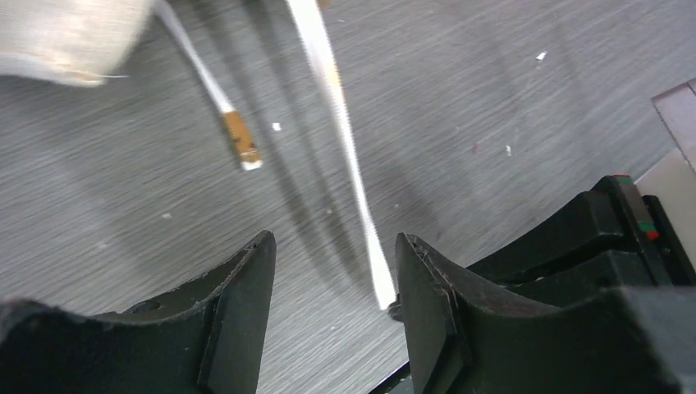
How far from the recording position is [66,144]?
0.178 meters

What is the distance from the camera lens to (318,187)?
0.228 m

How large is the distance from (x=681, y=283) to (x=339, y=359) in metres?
0.187

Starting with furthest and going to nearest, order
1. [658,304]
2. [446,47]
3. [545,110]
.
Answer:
[545,110]
[446,47]
[658,304]

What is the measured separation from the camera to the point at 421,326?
10.7cm

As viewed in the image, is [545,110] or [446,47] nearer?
[446,47]

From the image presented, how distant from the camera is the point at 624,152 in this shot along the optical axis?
0.339 meters

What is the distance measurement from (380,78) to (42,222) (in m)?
0.209

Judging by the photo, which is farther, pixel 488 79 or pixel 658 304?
pixel 488 79

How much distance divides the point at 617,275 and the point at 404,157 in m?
0.148

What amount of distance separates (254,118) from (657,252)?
201 millimetres

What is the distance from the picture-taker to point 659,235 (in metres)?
0.136

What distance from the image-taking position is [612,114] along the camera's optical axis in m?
0.331

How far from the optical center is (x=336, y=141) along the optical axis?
23.1cm

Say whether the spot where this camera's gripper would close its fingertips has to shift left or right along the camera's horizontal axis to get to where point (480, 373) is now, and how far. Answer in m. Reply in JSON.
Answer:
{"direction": "right", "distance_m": 0.028}

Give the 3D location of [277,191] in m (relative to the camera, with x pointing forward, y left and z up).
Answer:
(0.219, 0.044, 0.004)

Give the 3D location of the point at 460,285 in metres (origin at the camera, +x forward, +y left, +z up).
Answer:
(0.088, -0.028, -0.022)

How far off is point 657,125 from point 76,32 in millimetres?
484

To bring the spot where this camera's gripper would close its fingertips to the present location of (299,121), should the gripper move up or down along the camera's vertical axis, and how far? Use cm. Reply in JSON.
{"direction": "up", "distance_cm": 6.6}

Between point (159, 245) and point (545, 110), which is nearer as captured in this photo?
point (159, 245)

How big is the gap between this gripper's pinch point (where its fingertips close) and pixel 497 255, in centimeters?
8.5

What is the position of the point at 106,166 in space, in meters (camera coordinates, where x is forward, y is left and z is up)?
(0.185, 0.127, 0.017)

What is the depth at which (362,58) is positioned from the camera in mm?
235

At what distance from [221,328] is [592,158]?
35.8cm

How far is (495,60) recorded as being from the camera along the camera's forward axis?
0.907 feet

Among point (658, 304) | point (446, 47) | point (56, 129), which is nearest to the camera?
point (658, 304)

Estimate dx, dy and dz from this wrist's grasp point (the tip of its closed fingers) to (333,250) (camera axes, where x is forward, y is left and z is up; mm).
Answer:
(85, 6, -17)
